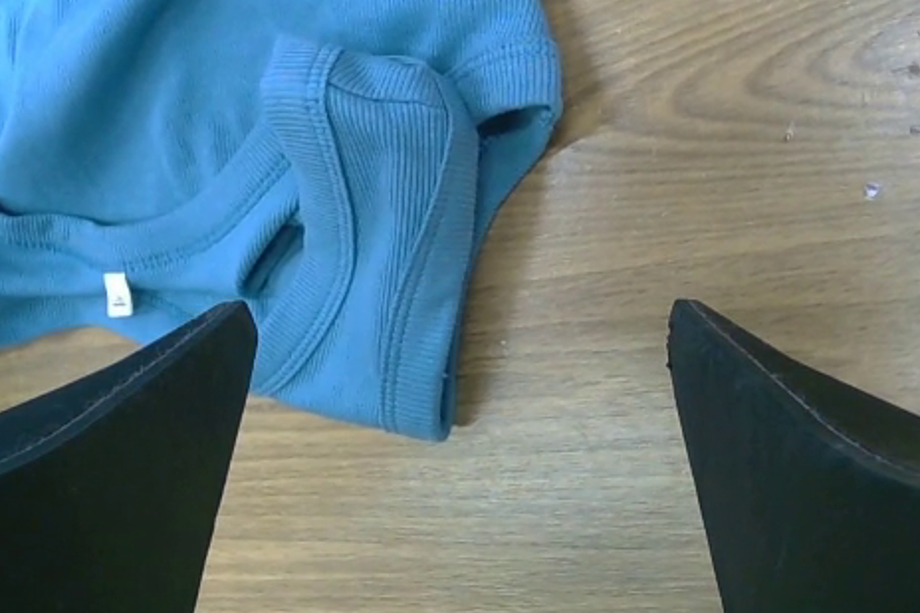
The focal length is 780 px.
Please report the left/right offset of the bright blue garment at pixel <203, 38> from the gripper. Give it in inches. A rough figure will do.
left 3 in

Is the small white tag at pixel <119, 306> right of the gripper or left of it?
left

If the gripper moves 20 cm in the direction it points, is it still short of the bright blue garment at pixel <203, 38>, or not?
no

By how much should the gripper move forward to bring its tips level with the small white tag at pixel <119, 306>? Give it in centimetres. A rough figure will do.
8 cm

